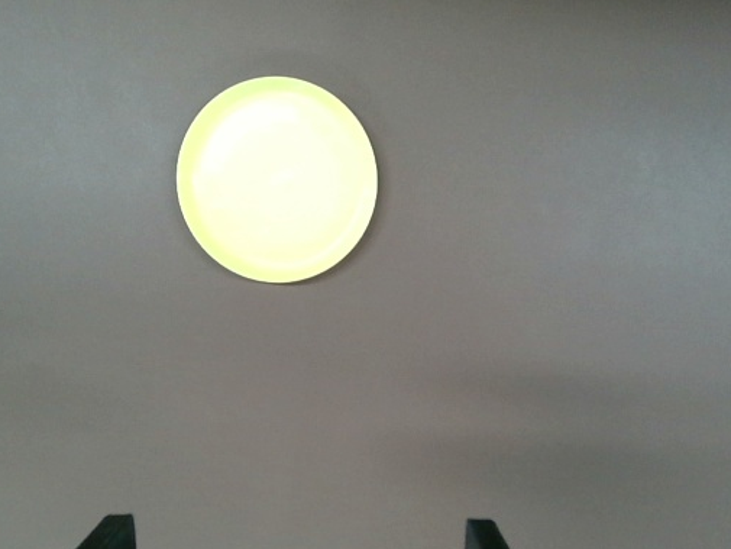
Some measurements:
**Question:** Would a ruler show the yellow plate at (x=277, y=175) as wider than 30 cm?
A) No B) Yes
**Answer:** A

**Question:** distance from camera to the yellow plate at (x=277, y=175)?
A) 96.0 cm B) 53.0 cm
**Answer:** B

